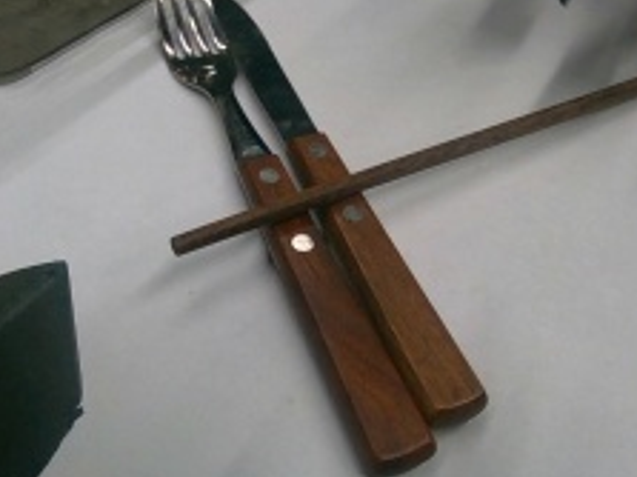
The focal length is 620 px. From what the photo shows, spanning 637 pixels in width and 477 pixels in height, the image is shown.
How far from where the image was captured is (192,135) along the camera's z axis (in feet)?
0.67

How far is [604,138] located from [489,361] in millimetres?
114

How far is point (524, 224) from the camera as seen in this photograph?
0.633 feet

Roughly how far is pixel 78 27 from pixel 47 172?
69 millimetres

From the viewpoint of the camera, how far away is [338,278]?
15.8 cm

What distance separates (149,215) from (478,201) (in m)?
0.10

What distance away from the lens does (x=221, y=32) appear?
0.769 ft

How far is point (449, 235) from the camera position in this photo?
187 mm

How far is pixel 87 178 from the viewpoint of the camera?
185 mm

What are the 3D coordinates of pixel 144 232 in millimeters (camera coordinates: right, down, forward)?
(-49, -2, 174)

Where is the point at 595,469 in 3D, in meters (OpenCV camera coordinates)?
(0.064, 0.053, 0.143)

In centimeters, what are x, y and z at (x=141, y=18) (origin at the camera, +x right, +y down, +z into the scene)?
(-7.0, -8.7, 24.4)

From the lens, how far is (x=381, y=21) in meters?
0.27

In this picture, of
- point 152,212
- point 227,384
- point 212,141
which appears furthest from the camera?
point 212,141

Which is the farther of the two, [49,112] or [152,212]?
[49,112]

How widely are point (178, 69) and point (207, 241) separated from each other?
91 mm

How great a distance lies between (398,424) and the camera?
13.3 centimetres

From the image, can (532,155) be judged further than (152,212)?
Yes

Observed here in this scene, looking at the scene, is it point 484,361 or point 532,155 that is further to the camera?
point 532,155

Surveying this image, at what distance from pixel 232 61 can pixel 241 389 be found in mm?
129

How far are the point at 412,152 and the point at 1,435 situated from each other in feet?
0.48

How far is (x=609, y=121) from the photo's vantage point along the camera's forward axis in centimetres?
23.5

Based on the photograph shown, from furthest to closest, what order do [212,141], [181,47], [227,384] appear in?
[181,47], [212,141], [227,384]
